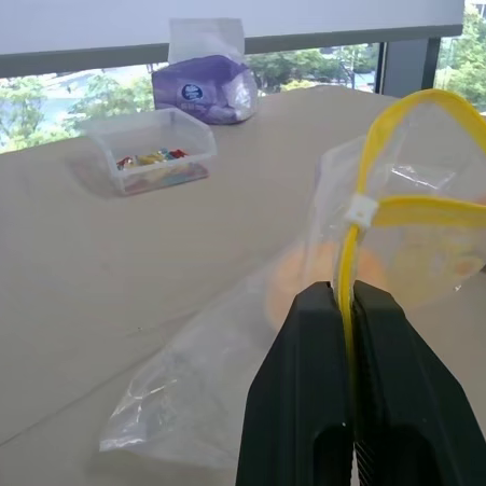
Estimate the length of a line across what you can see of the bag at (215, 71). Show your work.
Actual size ≈ 11.7 cm
Edge pixels: (154, 71), (250, 71)
Size in pixels = 250 - 154 = 96 px
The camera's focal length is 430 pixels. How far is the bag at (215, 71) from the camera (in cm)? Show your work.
Depth = focal length × actual size / size in pixels = 430 × 11.7 / 96 = 52.4 cm
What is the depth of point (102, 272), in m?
0.255
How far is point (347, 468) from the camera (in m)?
0.063
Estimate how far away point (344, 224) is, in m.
0.095
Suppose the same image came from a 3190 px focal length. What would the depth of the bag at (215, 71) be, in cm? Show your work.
Depth = focal length × actual size / size in pixels = 3190 × 11.7 / 96 = 388.8 cm
